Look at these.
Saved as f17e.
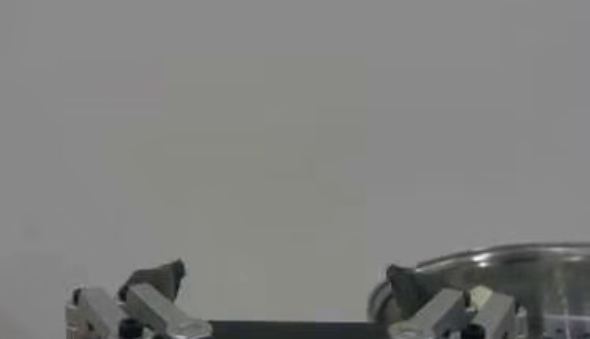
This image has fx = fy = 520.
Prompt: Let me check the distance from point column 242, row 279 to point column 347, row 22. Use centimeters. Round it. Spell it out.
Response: Thirty-seven centimetres

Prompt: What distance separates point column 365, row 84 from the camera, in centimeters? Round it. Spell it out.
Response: Sixty-nine centimetres

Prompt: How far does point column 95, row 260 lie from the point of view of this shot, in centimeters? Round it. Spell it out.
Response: Sixty-eight centimetres

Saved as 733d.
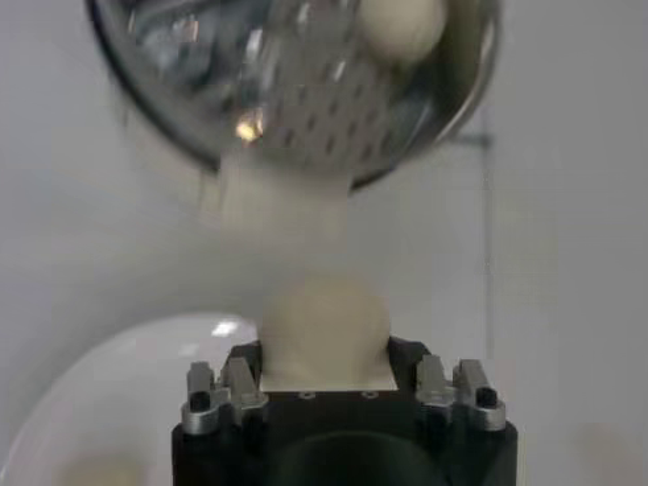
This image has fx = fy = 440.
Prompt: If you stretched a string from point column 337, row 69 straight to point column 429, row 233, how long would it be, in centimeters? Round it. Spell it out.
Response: Twenty-six centimetres

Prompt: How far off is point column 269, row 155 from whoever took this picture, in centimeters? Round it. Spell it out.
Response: Thirty-two centimetres

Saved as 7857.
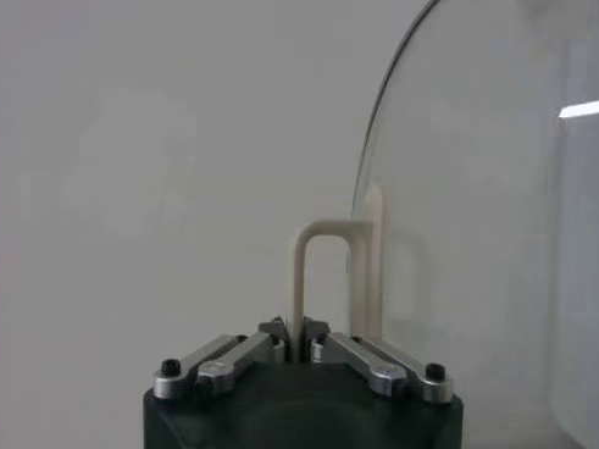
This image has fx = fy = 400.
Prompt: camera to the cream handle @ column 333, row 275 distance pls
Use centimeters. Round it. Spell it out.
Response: Fifty-four centimetres

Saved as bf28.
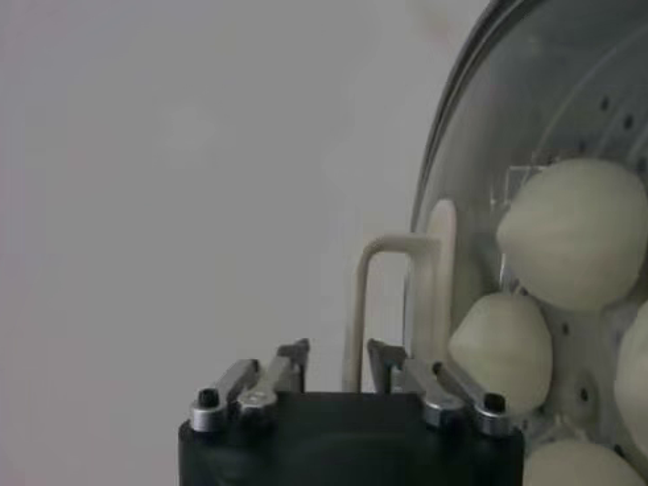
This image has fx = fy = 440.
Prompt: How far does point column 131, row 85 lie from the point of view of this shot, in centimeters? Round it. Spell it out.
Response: Fifty centimetres

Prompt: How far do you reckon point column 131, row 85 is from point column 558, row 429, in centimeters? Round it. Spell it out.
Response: Fifty-three centimetres

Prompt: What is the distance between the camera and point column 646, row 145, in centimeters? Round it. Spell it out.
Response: Twenty-one centimetres

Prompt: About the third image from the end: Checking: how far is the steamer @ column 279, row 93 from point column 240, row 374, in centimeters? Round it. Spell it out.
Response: Twenty-three centimetres

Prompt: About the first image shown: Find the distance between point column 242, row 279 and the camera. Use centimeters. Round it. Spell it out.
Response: Seventy-one centimetres

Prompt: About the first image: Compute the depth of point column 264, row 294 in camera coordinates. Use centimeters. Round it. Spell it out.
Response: Seventy-two centimetres

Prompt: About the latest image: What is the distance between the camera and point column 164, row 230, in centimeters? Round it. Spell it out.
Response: Forty-nine centimetres

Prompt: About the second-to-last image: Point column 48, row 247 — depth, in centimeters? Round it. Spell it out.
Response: Fifty-two centimetres

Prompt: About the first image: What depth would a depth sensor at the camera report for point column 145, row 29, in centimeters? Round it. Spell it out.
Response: Sixty-four centimetres

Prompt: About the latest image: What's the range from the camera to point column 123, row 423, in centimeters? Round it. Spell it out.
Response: Forty-seven centimetres

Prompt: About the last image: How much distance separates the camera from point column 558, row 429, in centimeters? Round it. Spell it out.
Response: Twenty-seven centimetres

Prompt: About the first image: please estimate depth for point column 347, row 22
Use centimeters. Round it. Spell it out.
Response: Sixty-seven centimetres

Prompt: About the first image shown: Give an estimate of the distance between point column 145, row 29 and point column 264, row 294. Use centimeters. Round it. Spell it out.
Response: Thirty-eight centimetres

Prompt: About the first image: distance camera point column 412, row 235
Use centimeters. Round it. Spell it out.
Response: Seventy-three centimetres

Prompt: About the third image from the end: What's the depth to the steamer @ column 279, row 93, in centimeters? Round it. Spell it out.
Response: Thirty-three centimetres

